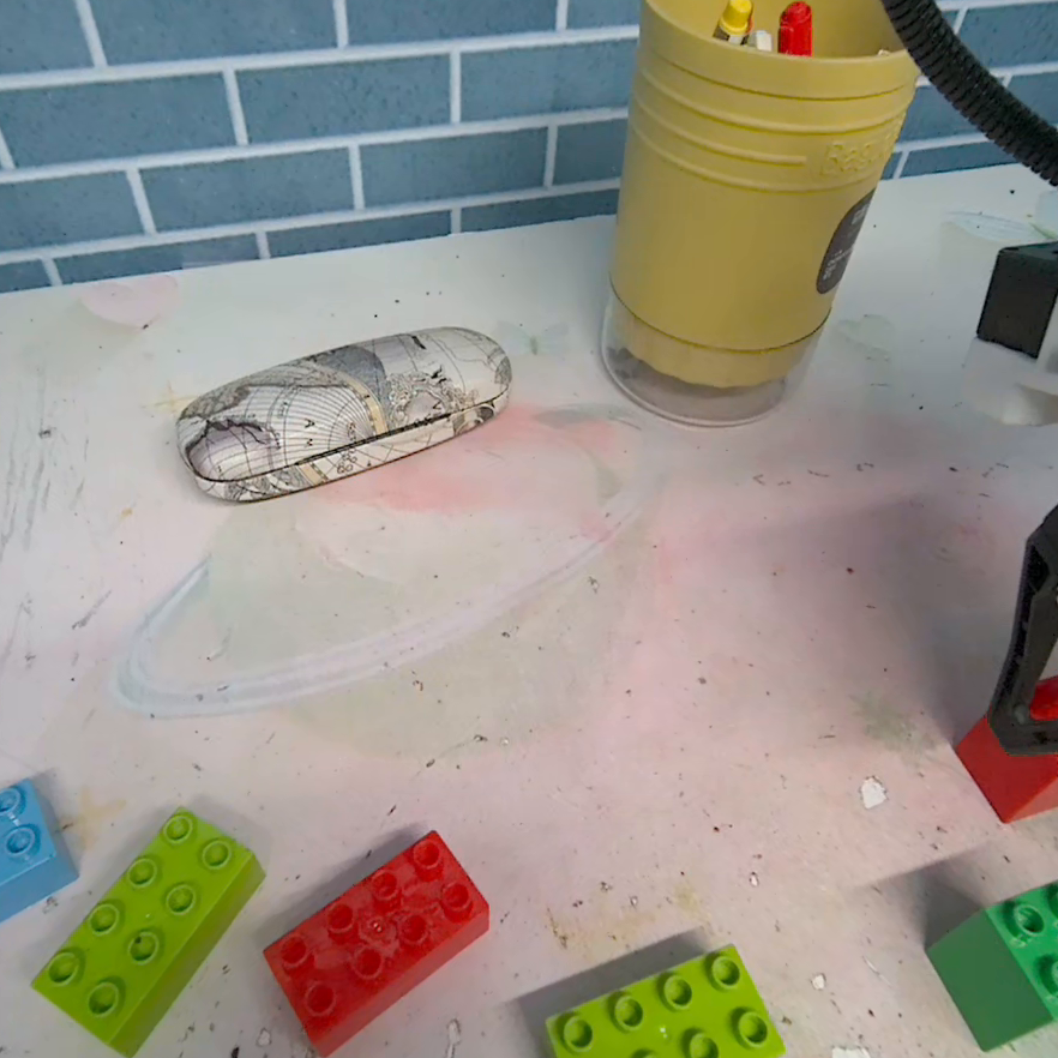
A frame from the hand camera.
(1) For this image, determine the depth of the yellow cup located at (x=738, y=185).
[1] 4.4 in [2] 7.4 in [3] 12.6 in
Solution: [3] 12.6 in
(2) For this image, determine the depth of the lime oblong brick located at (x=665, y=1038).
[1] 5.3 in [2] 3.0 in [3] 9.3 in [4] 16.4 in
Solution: [3] 9.3 in
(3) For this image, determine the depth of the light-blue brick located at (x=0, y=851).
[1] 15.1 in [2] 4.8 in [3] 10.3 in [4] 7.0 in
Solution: [3] 10.3 in
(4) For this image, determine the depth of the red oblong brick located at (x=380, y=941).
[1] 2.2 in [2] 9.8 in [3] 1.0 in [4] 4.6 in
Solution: [2] 9.8 in
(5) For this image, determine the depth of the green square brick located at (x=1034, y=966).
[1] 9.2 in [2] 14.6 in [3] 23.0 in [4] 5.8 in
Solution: [1] 9.2 in
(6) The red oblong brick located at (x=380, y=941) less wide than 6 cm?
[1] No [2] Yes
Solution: [2] Yes
